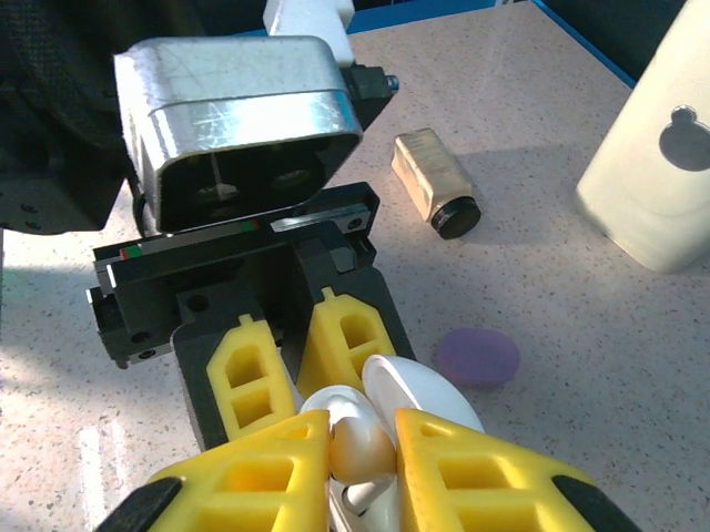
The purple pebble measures 4.1 cm across.
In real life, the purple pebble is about 6.0 cm long.
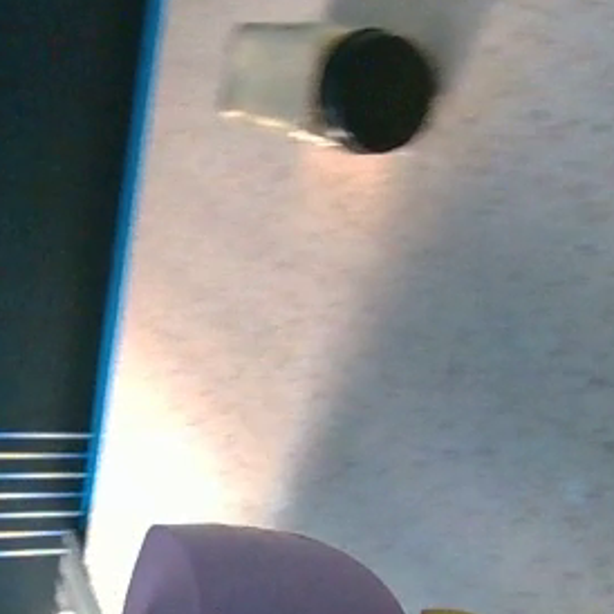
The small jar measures 4.0 cm across.
